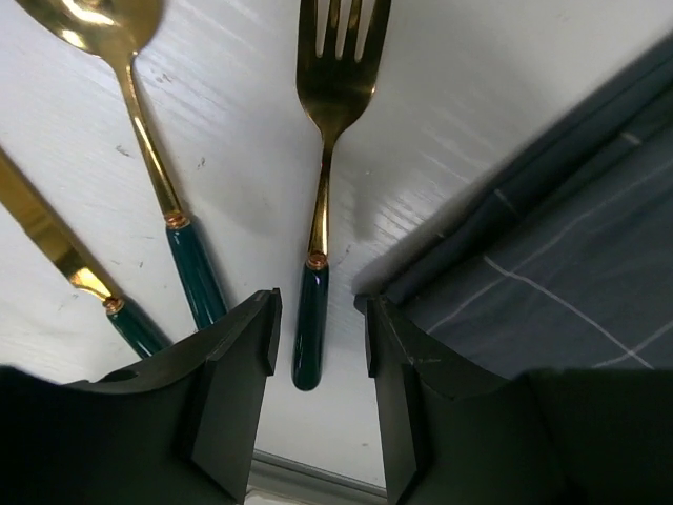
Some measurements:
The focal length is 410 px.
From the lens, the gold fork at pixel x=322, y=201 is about 147 mm away.
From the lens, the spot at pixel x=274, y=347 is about 157 mm away.
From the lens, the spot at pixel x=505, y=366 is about 199 mm away.
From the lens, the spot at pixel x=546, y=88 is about 124 mm away.
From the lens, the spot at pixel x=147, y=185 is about 146 mm away.
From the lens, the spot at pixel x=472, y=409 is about 44 mm away.
